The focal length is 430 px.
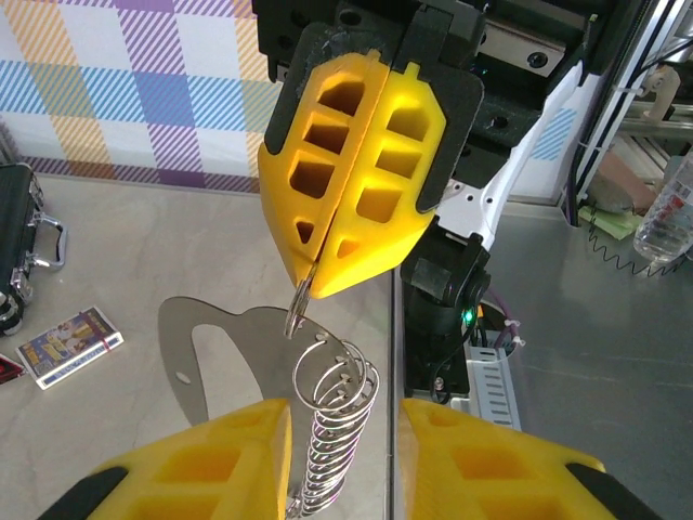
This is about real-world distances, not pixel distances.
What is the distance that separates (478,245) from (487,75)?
0.291 m

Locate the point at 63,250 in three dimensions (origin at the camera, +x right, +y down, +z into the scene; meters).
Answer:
(-0.387, -0.015, 0.588)

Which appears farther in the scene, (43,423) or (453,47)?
(43,423)

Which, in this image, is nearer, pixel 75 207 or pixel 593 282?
pixel 593 282

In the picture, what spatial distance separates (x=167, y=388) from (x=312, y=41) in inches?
16.71

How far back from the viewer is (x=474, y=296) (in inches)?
16.96

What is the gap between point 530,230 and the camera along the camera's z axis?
686mm

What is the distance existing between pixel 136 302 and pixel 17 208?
219 mm

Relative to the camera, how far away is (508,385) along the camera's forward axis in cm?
47.2

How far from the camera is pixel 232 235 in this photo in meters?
0.639

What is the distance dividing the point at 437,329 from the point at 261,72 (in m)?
0.475

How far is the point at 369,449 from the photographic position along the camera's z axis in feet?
1.352

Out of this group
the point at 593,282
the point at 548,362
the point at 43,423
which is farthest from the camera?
the point at 593,282

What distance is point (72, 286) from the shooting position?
0.545m

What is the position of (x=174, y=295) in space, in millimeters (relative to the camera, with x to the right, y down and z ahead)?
(-213, 43, 545)

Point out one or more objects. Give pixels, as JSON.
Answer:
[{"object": "keyring", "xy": [336, 395]}]

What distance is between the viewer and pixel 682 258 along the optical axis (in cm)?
64.0

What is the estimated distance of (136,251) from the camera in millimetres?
601
